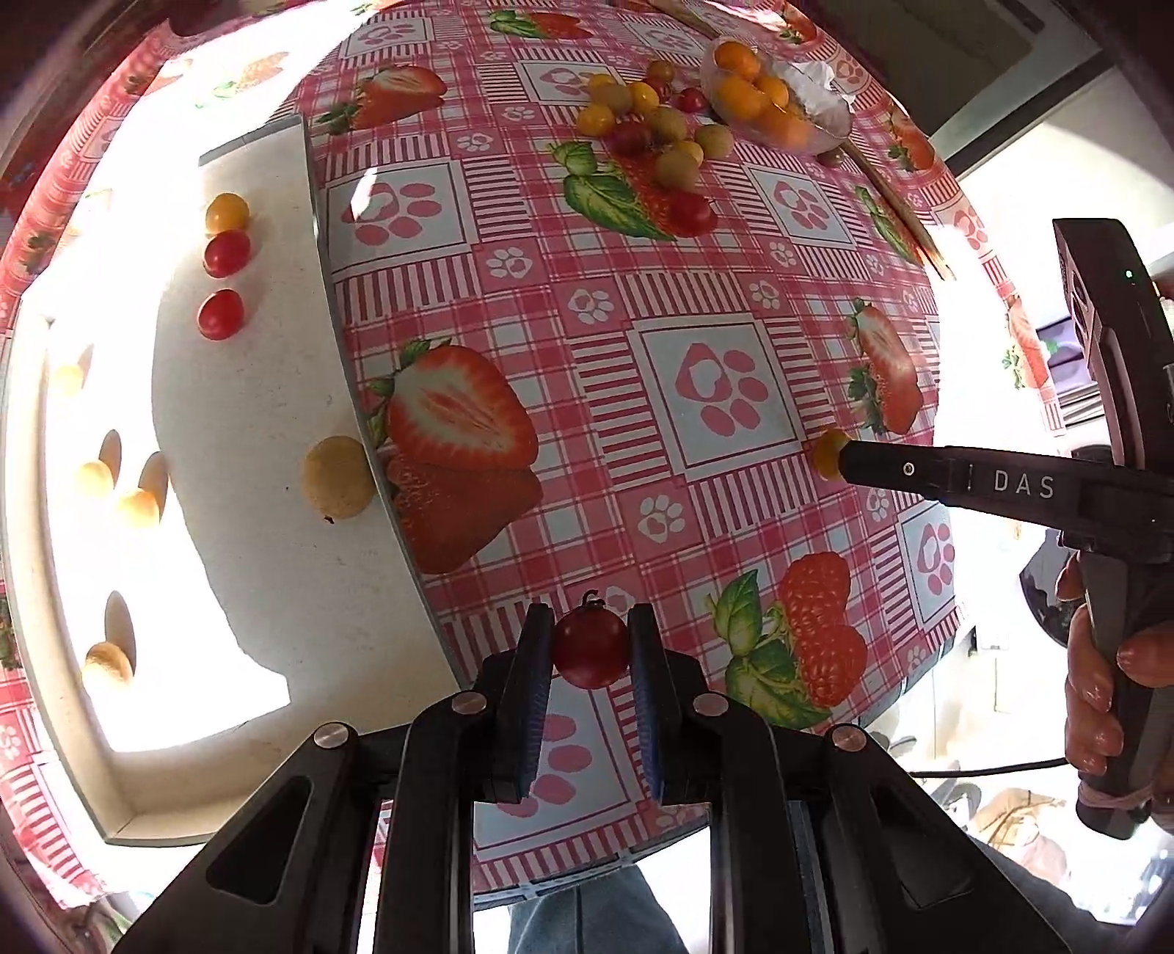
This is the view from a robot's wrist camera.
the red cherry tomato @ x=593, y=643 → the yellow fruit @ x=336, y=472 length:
9.4 cm
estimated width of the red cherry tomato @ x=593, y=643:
2.2 cm
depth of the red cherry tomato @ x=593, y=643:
11.1 cm
